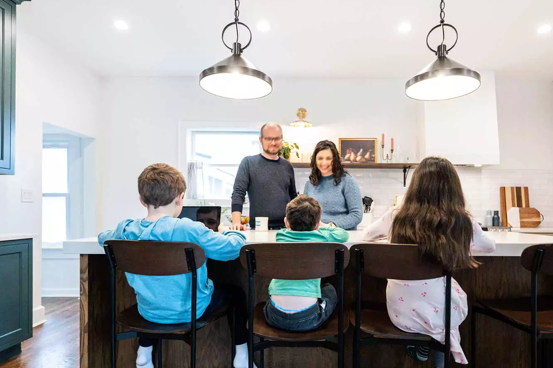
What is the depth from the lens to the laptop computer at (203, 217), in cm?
214.3
